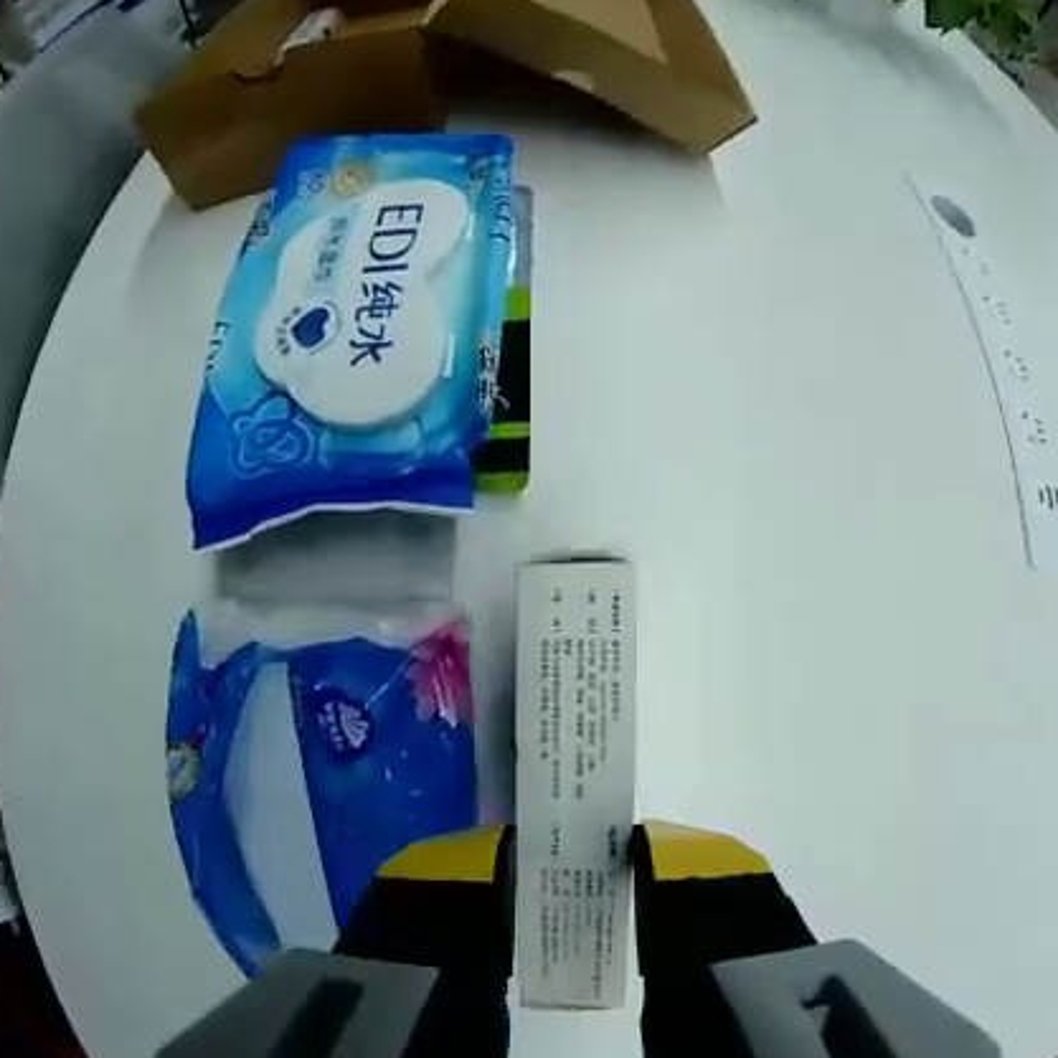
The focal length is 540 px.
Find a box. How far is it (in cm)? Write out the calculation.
Pixel: (579, 607)
Opposite edges: (516, 783), (633, 783)
Size in pixels = 633 − 516 = 117 px
Physical size ≈ 2.7 cm
Distance = focal length × physical size ÷ size in pixels = 540 × 2.7 ÷ 117 = 12.5 cm
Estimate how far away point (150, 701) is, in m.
0.163
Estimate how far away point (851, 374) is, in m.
0.204
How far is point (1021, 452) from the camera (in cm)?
21.1
